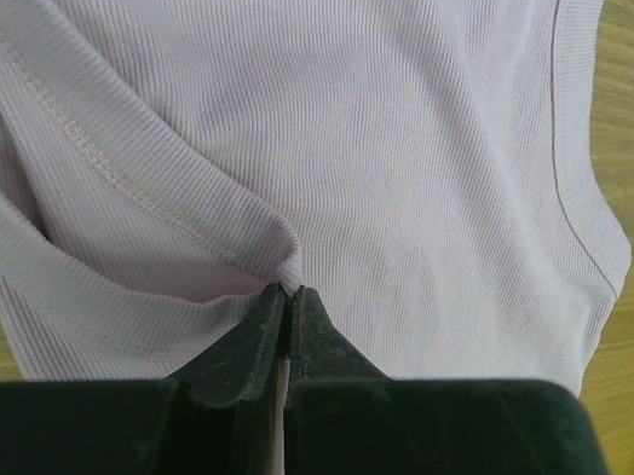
**Question:** how far away is point (612, 449) from the camera in this shot
In centimeters, please. Answer in JSON.
**Answer:** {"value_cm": 33.9}

**Question:** How far is it from point (612, 449) over to point (171, 324)? In centimeters, please. Answer in JSON.
**Answer:** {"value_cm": 34.3}

**Question:** What's the range from the camera to point (547, 303)? In centimeters, please. Answer in JSON.
**Answer:** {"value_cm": 24.7}

